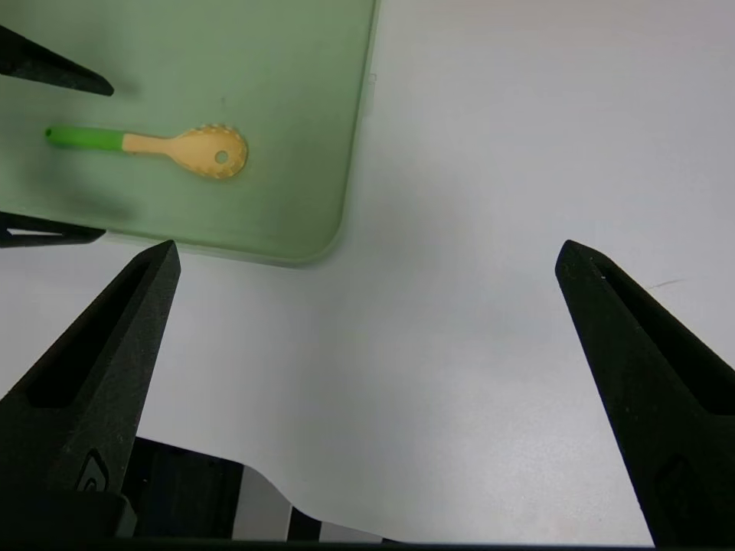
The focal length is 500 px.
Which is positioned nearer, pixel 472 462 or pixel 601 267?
pixel 601 267

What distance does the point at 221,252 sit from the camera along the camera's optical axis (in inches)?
13.89

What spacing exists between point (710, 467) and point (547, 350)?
25.9cm

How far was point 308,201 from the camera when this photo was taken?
349 millimetres

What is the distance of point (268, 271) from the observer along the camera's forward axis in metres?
0.350

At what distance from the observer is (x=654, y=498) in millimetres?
84

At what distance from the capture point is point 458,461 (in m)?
0.322

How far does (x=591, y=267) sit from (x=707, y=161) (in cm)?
27.3

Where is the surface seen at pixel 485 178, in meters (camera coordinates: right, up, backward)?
(0.077, 0.064, -0.337)

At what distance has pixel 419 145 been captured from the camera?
345mm

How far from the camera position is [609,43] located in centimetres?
33.5

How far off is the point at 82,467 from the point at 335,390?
10.80 inches

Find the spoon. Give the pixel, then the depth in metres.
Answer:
(166,143), 0.354 metres

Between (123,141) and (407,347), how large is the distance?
0.842 ft

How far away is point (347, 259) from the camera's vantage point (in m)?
0.344

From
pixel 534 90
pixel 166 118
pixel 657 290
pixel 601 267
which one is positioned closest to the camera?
pixel 601 267

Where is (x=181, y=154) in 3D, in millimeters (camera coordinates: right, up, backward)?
(-136, 88, -352)

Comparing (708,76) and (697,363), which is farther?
(708,76)
